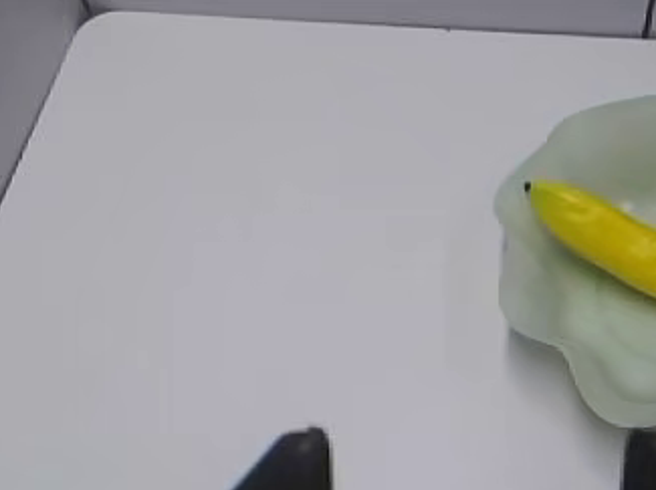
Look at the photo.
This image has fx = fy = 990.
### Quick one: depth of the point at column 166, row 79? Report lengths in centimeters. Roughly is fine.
About 70 cm.

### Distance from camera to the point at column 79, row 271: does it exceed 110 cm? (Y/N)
N

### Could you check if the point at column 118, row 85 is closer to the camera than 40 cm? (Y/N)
N

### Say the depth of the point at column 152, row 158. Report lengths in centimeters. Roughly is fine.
Around 66 cm.

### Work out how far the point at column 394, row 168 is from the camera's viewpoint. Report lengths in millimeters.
Looks like 630 mm.

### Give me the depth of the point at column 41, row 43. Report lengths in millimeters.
689 mm, roughly.

